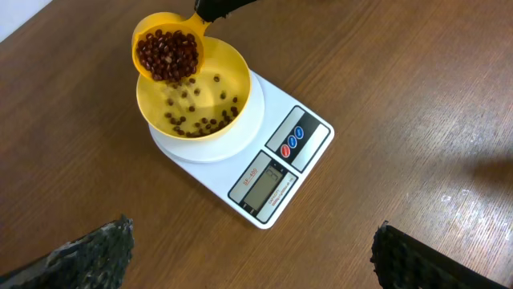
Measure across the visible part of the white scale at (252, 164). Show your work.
Real span: about 15.1 cm
Opposite edges: (204, 185), (277, 88)
Span in pixels = sqrt((277 - 204)^2 + (185 - 88)^2) = 121 px
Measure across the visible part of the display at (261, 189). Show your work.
Real span: about 5.0 cm
Opposite edges: (250, 205), (276, 170)
Span in pixels = sqrt((276 - 250)^2 + (205 - 170)^2) = 44 px
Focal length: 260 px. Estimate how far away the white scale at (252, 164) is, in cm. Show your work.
Distance from the camera = focal length * real span / span in pixels = 260 * 15.1 / 121 = 32.4 cm
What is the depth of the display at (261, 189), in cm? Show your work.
Distance from the camera = focal length * real span / span in pixels = 260 * 5.0 / 44 = 29.5 cm
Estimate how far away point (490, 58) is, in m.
0.372
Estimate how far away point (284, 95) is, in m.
0.334
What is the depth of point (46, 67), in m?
0.379
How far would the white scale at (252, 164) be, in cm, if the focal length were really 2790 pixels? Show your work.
Distance from the camera = focal length * real span / span in pixels = 2790 * 15.1 / 121 = 348.2 cm
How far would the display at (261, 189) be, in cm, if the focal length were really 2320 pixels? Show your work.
Distance from the camera = focal length * real span / span in pixels = 2320 * 5.0 / 44 = 263.6 cm
